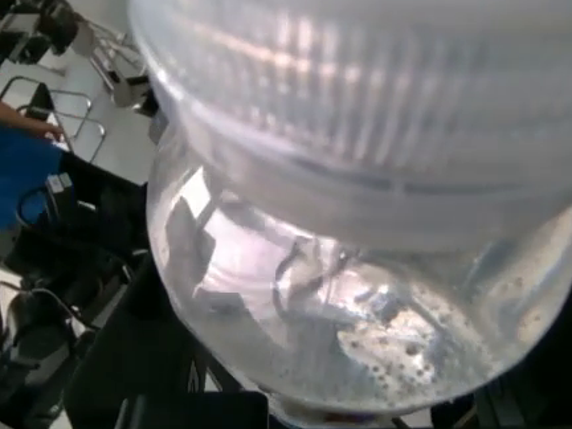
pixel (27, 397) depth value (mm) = 581
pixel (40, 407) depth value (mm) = 596
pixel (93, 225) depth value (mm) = 562
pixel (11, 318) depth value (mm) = 547
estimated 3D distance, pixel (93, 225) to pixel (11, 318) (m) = 0.153
